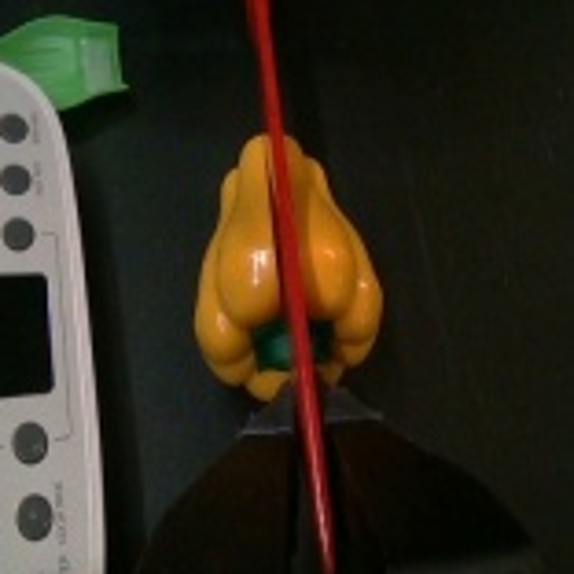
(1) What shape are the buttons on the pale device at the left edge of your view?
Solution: The buttons are round.
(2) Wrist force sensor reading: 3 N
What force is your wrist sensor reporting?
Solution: My wrist force sensor is reporting 3 N.
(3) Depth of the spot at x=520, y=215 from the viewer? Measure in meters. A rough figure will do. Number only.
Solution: 0.22
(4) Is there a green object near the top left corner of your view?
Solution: Yes, there is.
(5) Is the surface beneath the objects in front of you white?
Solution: No, the surface is dark.
